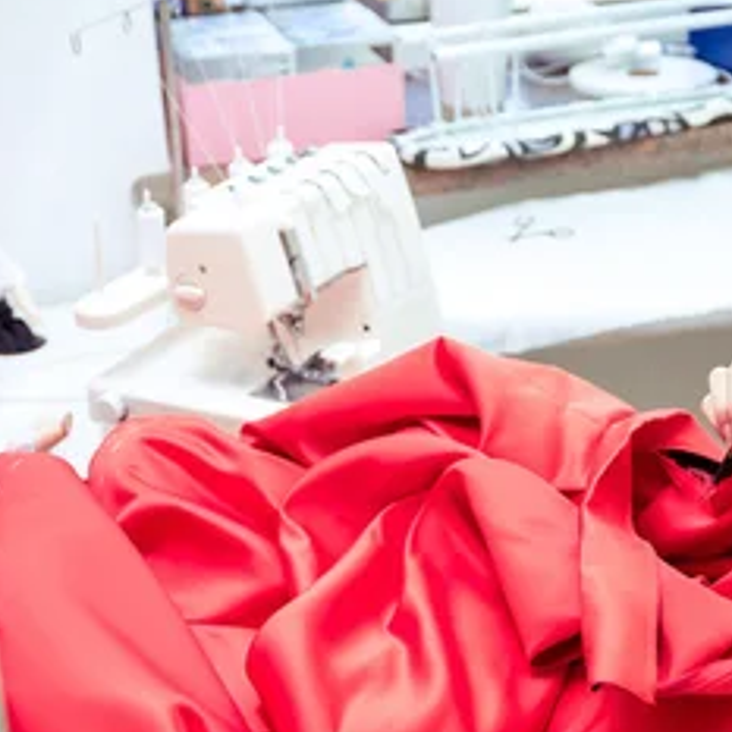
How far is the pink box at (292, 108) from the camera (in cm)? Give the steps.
Opposite edges: (181, 124), (404, 104)
Actual span ≈ 35.3 cm
Apparent span = sqrt((404 - 181)^2 + (124 - 104)^2) = 224 px
Focal length ≈ 1550 px
Depth = focal length * actual span / apparent span = 1550 * 35.3 / 224 = 244.3 cm
